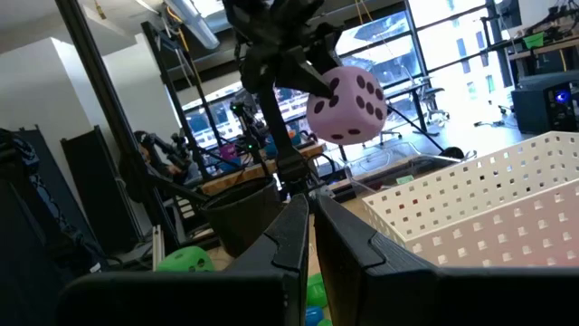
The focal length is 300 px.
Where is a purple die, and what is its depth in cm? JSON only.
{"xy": [346, 118], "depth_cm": 35.6}
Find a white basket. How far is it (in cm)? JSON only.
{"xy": [487, 213], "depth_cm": 27.2}
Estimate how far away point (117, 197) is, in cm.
316.5
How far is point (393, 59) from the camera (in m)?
4.166
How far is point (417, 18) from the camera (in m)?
4.032
